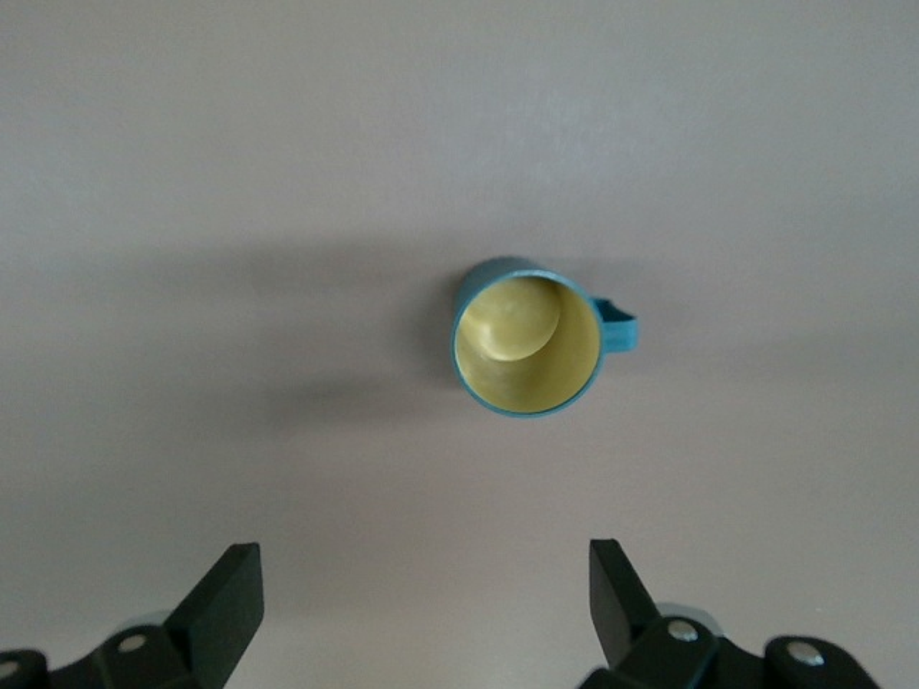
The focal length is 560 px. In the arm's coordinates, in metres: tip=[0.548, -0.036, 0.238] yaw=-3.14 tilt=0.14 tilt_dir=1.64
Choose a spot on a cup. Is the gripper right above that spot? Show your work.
Cup: at (532, 340)
Spot straight below the gripper: (440, 347)
Offset right in the picture ≈ 0.065 m
Offset up in the picture ≈ 0.004 m
Picture right, in the arm's axes = (cos(yaw), sin(yaw)) = (cos(-3.14), sin(-3.14)) = (-1.000, -0.002)
Picture up, in the arm's axes = (-sin(yaw), cos(yaw)) = (0.002, -1.000)
Move = offset right * picture right + offset up * picture up = 0.065 * (-1.000, -0.002) + 0.004 * (0.002, -1.000) = (-0.065, -0.004) m
Goal = tip + move = (0.548, -0.036) + (-0.065, -0.004) = (0.483, -0.040) m
Distance to move = sqrt((-0.065)^2 + (-0.004)^2) = 0.065 m
Lined up (within 0.02 m)? 0.065 >= 0.02, so no
